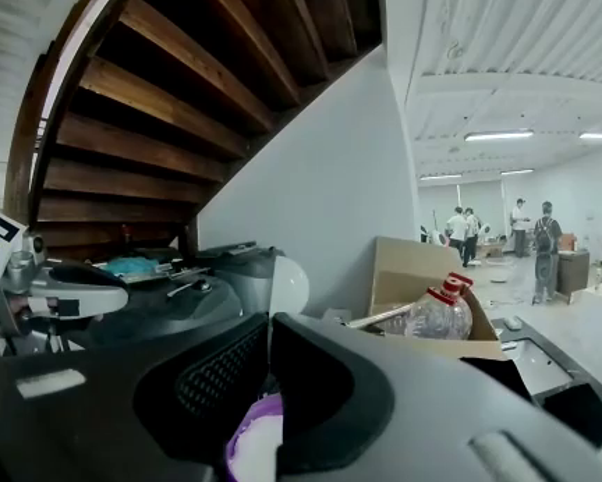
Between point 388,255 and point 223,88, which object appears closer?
point 223,88

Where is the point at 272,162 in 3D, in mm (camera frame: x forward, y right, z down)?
(1466, -206, -581)

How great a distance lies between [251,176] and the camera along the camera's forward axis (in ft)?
5.011

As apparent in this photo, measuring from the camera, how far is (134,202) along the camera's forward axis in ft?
3.957

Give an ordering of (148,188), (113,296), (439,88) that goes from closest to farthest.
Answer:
(113,296), (148,188), (439,88)

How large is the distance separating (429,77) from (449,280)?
204.4 cm

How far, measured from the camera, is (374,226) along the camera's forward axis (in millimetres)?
1386

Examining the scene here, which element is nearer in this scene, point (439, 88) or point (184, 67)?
point (184, 67)

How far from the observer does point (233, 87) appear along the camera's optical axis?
0.903 m

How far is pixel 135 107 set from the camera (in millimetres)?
605

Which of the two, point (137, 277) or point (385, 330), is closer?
point (137, 277)

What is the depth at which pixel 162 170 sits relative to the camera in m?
1.082

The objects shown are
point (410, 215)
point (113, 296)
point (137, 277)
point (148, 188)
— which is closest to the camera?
point (113, 296)

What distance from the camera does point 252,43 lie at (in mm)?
694

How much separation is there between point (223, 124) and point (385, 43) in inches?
49.30

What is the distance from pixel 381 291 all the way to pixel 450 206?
459.2 cm

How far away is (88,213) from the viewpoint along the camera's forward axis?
2.952ft

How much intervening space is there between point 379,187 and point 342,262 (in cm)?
56.7

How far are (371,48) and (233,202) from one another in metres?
1.586

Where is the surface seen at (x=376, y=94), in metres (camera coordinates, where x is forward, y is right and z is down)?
(1.244, 0.568, -1.015)

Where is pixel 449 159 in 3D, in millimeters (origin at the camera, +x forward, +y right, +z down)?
(3728, 3112, -1567)

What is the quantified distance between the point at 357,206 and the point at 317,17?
118.9cm

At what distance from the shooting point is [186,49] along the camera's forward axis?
1.846 feet
